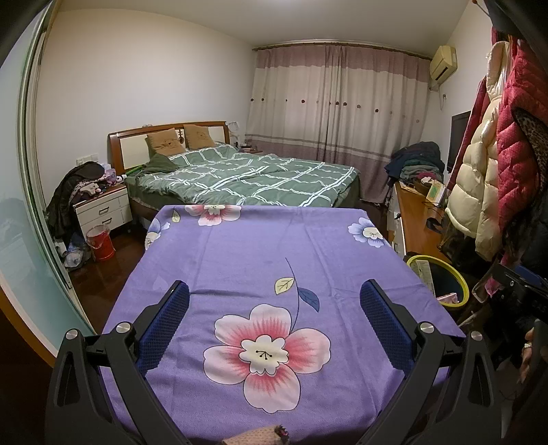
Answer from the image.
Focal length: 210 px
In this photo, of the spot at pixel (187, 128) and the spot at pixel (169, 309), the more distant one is the spot at pixel (187, 128).
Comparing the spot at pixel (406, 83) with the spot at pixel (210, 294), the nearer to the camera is the spot at pixel (210, 294).
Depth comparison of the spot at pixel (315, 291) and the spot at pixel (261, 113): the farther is the spot at pixel (261, 113).
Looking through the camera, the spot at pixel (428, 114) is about 2.13 m away.
